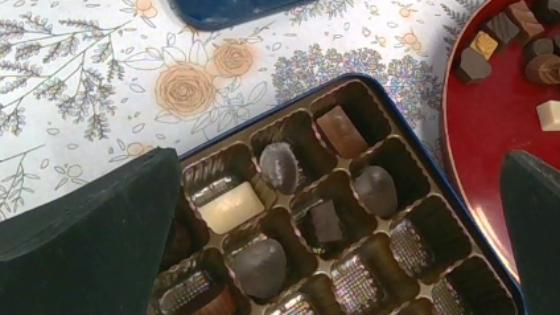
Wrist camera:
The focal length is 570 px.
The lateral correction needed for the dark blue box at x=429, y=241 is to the right.
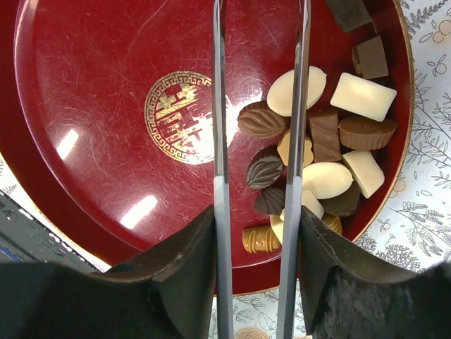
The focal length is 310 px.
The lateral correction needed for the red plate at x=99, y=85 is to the left.
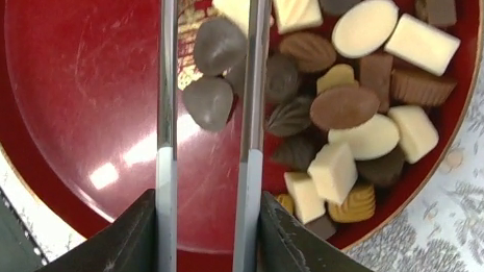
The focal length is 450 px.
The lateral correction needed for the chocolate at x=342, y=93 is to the right.
